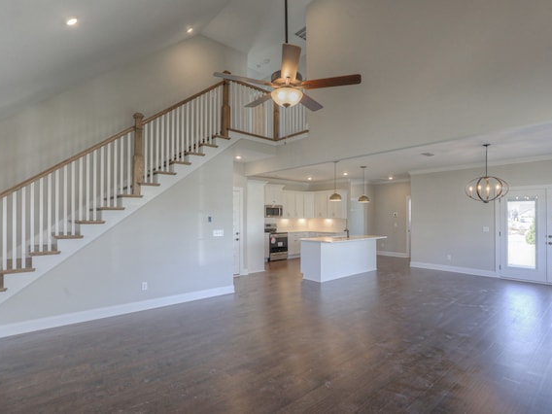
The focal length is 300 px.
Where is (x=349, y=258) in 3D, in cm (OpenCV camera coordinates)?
(181, 125, 731)

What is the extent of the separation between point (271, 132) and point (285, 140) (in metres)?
0.50

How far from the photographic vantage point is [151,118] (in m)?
4.94

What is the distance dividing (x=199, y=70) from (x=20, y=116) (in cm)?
340

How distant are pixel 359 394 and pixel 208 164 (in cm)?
437

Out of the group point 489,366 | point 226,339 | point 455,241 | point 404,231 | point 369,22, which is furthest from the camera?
point 404,231

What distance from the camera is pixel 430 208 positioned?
26.4 feet

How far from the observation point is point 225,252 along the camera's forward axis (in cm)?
586

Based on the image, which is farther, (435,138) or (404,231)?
(404,231)

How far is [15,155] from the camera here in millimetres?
4642

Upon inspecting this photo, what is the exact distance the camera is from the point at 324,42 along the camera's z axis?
230 inches

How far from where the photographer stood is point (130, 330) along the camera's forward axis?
397cm

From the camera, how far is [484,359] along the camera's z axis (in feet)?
9.92

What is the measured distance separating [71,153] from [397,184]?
9244 mm

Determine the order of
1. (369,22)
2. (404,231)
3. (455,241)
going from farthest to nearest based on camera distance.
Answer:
(404,231) → (455,241) → (369,22)

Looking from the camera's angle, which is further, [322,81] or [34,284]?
[34,284]

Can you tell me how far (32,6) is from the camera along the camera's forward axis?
8.91 feet

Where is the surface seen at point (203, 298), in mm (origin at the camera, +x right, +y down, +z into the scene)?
(-1291, 1645, 5430)

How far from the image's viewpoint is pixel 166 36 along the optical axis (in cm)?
560

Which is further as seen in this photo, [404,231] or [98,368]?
[404,231]

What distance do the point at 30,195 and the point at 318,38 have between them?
5.56 m

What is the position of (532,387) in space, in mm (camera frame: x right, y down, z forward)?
(2218, 1560, 2518)

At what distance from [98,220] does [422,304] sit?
5.24 metres
